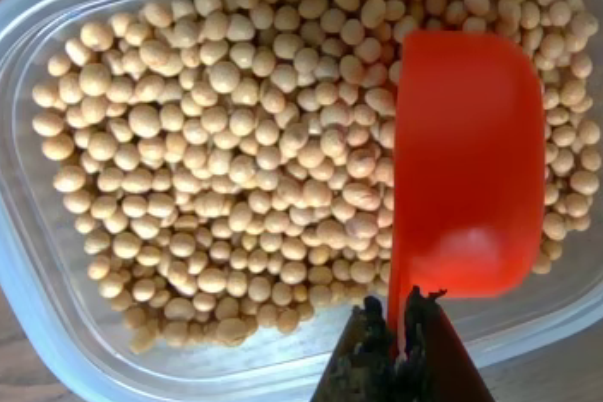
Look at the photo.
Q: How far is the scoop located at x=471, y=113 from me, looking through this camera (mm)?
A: 107mm
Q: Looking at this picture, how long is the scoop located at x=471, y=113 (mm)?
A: 54mm
